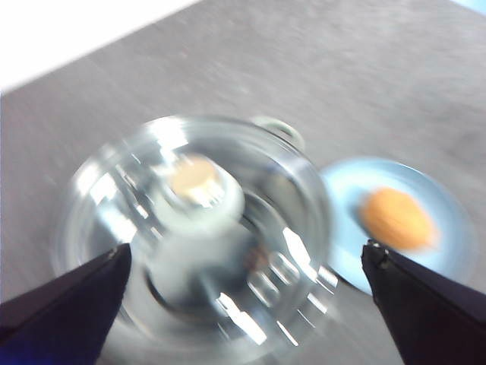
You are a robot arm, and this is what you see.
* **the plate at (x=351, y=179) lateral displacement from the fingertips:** 15 centimetres to the right.
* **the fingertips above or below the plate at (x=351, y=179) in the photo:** Below.
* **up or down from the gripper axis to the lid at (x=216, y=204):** Down.
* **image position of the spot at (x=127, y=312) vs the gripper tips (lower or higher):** Lower.
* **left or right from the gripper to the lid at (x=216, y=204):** Left.
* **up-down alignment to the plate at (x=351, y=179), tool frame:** 10 centimetres down.
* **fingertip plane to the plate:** 35 centimetres.
